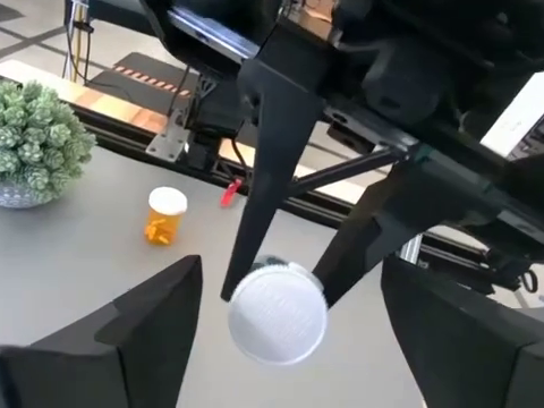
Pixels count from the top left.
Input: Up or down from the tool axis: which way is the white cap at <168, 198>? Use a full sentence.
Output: For pointing at the white cap at <168, 198>, the required vertical shift in the end effector's frame is down.
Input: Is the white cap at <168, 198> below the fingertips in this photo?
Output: No.
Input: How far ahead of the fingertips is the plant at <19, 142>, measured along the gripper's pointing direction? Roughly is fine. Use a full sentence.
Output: To be level with the plant at <19, 142>, the gripper must still advance 273 mm.
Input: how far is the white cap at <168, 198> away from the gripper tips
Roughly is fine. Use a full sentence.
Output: The white cap at <168, 198> lies roughly 367 mm from the fingertips.
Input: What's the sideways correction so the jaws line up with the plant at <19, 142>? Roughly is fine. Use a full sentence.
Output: I need to move sideways to line up with the plant at <19, 142>, and the move is 256 mm left.
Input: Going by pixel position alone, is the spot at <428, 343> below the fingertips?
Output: Yes.
